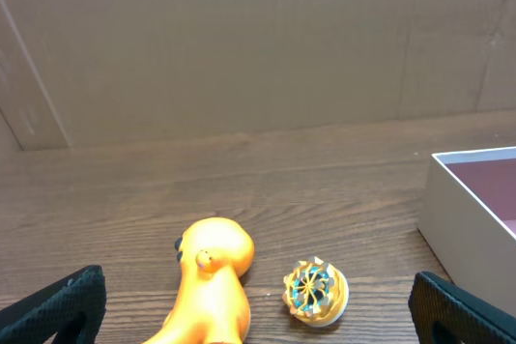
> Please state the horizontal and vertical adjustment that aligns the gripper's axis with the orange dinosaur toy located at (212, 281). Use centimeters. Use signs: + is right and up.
(-3.4, -9.8)
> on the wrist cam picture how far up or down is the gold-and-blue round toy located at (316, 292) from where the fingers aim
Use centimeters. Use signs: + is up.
-12.3
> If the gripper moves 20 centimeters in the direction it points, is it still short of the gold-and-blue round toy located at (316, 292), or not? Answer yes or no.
No.
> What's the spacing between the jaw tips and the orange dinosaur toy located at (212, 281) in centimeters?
14.1
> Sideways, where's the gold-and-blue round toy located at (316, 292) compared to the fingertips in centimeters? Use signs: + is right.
4.5
